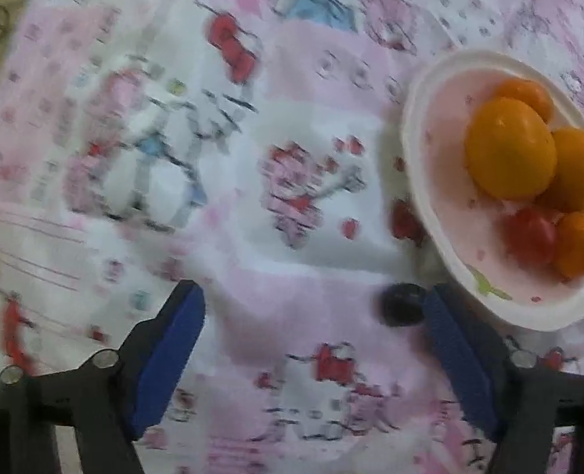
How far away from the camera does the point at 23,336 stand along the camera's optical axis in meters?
0.140

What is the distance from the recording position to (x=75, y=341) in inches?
5.53

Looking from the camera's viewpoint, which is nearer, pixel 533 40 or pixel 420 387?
pixel 420 387

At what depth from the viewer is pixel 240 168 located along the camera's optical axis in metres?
0.174

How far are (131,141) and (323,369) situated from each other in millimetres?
142

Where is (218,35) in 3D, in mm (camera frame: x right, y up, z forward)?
(-43, 112, 175)

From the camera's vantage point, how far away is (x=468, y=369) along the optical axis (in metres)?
0.080

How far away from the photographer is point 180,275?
0.154 m

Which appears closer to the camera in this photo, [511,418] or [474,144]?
[511,418]

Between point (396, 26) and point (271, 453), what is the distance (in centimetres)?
26.8

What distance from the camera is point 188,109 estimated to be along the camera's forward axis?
0.526 ft

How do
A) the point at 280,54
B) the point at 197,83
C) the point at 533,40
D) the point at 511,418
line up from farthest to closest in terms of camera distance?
the point at 533,40
the point at 280,54
the point at 197,83
the point at 511,418

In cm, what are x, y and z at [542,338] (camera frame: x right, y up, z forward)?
(16.0, -7.2, 18.5)

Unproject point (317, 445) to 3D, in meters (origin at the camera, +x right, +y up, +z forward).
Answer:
(0.011, -0.106, 0.158)

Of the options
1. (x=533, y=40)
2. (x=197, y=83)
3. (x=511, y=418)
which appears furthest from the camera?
(x=533, y=40)

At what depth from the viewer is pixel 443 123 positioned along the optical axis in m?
0.202

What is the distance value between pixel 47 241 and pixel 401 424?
205 millimetres

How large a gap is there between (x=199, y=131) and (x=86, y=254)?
0.081 m

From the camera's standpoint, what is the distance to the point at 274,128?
0.598 feet

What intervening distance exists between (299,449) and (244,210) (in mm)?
121

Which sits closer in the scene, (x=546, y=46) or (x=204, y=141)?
(x=204, y=141)

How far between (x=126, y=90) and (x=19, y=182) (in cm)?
9.4

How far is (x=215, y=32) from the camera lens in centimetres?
17.4
